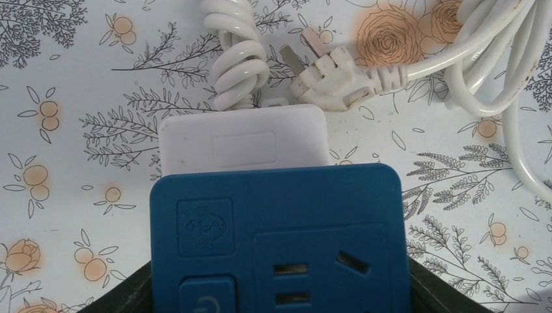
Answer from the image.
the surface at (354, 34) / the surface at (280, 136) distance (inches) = 4.2
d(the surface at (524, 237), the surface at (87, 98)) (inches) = 10.5
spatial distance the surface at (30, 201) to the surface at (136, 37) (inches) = 4.2
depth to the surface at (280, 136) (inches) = 3.5
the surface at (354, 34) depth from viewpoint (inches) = 6.4
